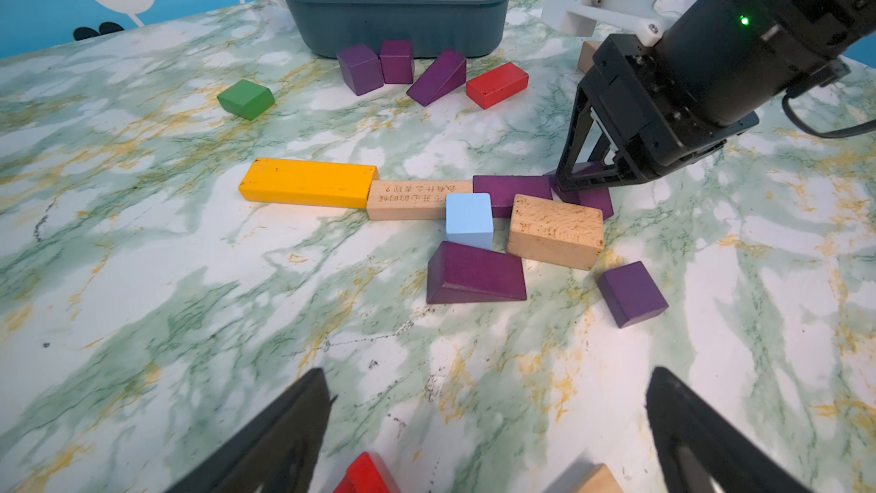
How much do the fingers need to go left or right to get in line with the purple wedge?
0.004 meters to the left.
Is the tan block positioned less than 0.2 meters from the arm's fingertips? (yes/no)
Yes.
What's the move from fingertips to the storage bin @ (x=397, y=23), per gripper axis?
0.083 meters to the left / 0.088 meters up / 0.302 meters forward.
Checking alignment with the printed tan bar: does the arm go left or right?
Left.
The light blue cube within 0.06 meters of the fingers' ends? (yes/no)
No.
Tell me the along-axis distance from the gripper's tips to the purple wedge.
0.096 meters.
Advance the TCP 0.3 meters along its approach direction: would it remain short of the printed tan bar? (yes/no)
No.
